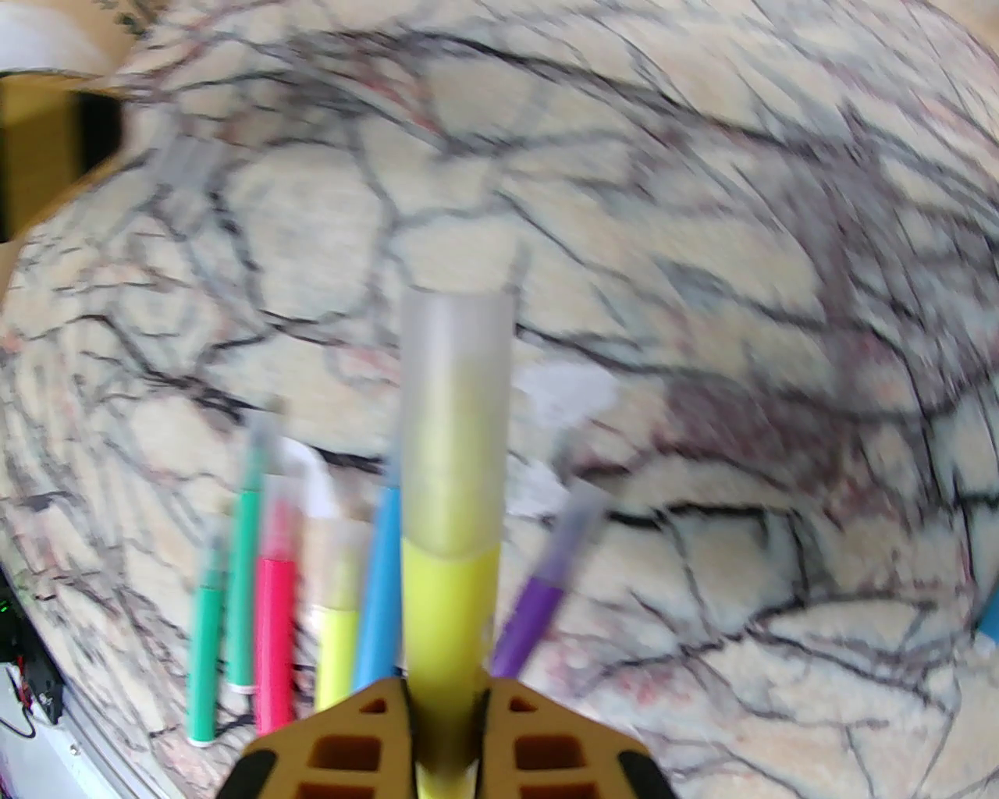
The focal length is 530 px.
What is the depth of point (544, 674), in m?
0.17
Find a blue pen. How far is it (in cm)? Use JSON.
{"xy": [379, 637], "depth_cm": 17.9}
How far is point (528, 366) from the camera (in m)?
0.19
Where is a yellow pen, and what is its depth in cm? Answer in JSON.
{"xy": [456, 337], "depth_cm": 6.9}
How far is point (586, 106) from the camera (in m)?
0.20
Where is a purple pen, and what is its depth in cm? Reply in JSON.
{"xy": [584, 512], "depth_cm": 17.4}
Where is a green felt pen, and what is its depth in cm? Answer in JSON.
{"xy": [206, 628], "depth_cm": 21.2}
